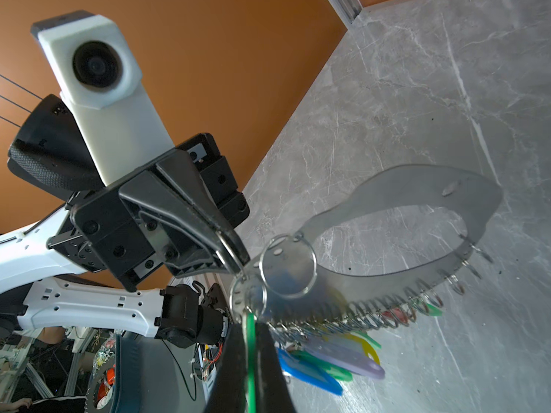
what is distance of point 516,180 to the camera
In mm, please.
298 mm

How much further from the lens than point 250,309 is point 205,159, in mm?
76 mm

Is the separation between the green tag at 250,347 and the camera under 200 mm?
Yep

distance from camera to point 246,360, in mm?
77 mm

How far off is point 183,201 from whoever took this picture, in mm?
118 mm

